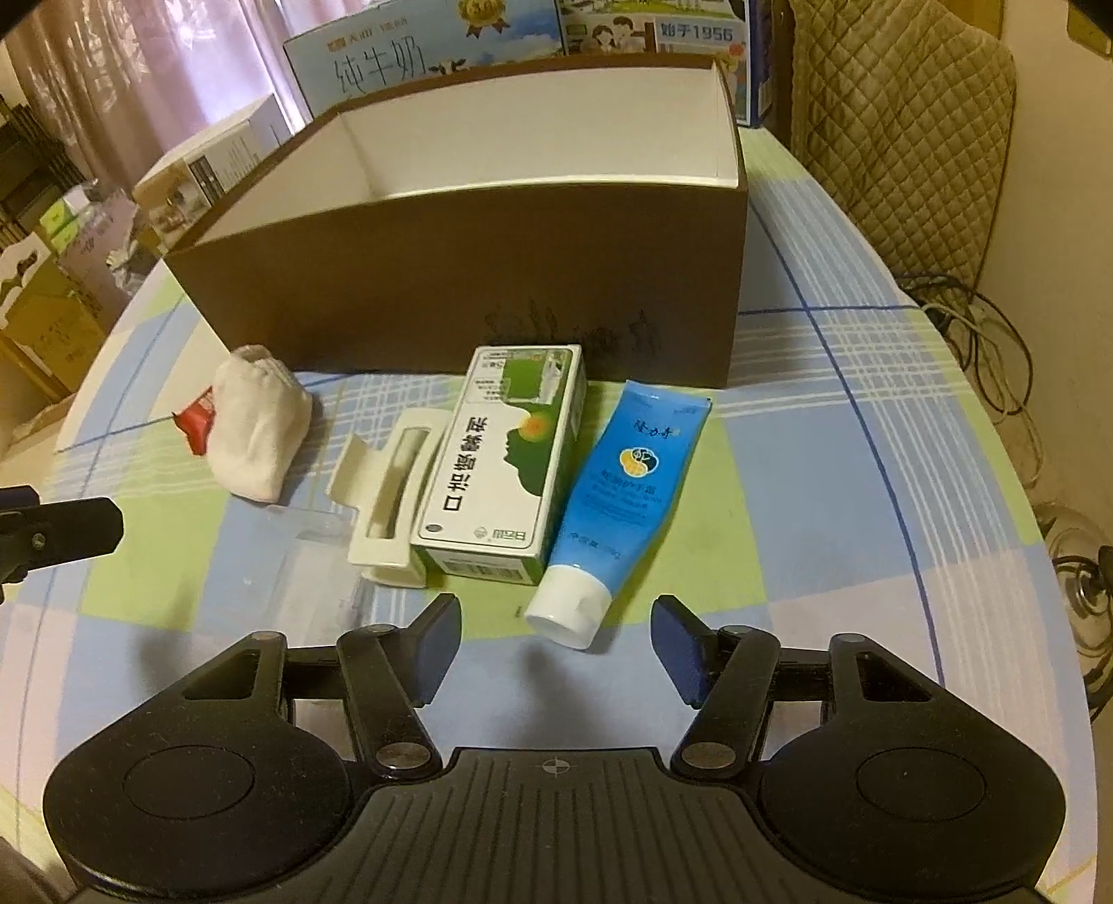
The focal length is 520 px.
If a list named the brown box at x=486, y=264 as the compact one and the blue tube as the bulky one, would the list contain an error?
Yes.
Suppose the blue tube gets the label 'larger item' and the brown box at x=486, y=264 gets 'smaller item'. Is that labeling mistaken?
Yes.
